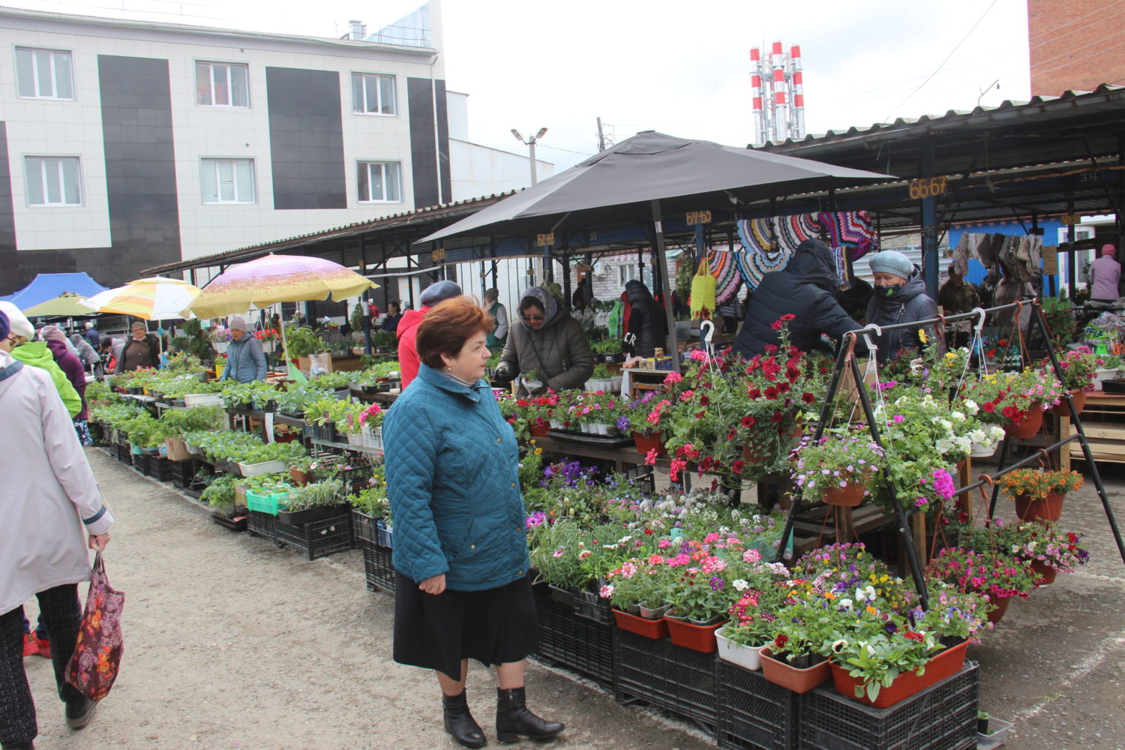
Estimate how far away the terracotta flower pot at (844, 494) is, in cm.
297.9
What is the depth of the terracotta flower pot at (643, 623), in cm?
320.9
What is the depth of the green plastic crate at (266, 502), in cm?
619.9
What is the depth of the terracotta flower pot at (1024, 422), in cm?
389.3
